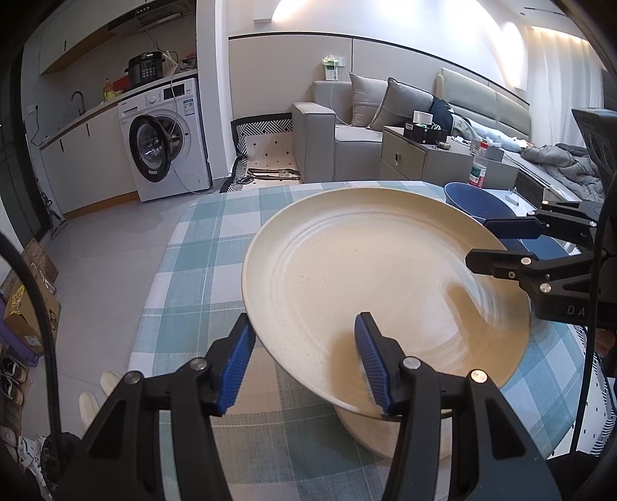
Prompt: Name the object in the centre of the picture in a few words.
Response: A large cream-coloured plate

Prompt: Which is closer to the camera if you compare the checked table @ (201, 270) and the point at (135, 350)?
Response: the point at (135, 350)

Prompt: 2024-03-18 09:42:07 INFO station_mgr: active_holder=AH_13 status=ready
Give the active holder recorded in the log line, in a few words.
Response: AH_13

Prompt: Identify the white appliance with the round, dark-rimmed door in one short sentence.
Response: It is a front-loading washing machine.

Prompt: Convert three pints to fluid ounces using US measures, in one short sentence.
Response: Three US pints equal 48 US fluid ounces.

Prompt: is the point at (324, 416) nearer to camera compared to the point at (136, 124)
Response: Yes.

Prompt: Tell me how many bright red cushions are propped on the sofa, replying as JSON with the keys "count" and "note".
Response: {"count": 0, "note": "The cushions propped on the sofa are greyish, not bright red."}

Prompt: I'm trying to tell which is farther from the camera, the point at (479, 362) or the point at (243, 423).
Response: My answer is the point at (243, 423).

